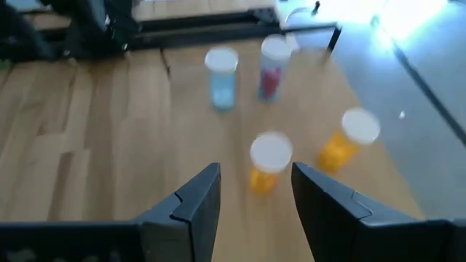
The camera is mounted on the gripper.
- Gripper yanks the round cap at (360, 122) sideways, camera view: which way does it go, left or right?
- Left.
- Which way should the wrist shift in the image, left or right, to go from hovering above the white bottle cap at (220, 61) to hovering above the round cap at (360, 122)?
- Right.
